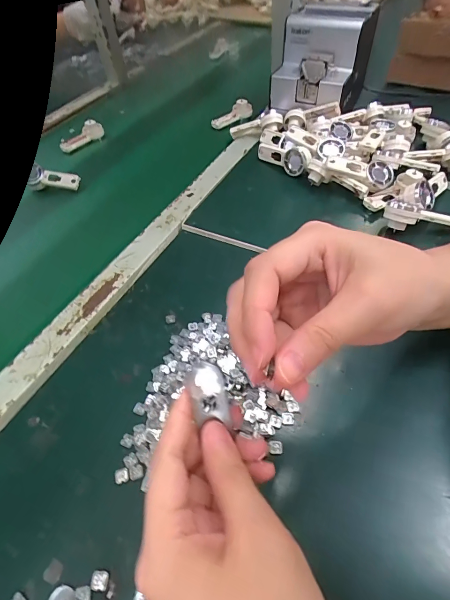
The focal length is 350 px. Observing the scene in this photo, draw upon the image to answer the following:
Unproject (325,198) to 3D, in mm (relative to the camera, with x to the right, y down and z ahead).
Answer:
(145, -147, 506)

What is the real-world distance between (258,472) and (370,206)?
1.321 ft

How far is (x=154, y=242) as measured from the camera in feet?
1.526

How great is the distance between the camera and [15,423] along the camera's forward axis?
32.1 centimetres

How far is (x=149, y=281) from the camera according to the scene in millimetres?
424

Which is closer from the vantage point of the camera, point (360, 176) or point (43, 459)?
point (43, 459)

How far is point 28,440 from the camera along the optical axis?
0.309 metres

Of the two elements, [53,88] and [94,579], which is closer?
[94,579]

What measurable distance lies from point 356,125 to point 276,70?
7.31 inches

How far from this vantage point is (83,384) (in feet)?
1.124

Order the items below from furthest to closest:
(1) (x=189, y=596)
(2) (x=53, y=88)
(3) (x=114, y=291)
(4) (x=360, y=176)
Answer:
1. (2) (x=53, y=88)
2. (4) (x=360, y=176)
3. (3) (x=114, y=291)
4. (1) (x=189, y=596)

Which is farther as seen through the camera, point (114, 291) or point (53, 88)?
point (53, 88)

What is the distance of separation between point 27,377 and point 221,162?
417 millimetres

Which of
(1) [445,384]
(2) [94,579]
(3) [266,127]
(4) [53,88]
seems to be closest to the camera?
(2) [94,579]

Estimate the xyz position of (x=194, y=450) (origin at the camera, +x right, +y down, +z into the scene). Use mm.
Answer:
(-16, 77, 180)

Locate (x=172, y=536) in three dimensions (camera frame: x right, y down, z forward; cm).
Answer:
(-2.0, 9.1, 13.4)

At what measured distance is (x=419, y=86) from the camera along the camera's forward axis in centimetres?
69.9

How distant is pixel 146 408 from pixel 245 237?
0.244 metres

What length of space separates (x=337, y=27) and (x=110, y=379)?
24.62 inches

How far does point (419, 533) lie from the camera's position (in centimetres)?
32.5

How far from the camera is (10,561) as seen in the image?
0.837 feet

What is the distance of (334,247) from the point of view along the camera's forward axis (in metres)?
0.168

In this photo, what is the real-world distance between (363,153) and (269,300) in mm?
455
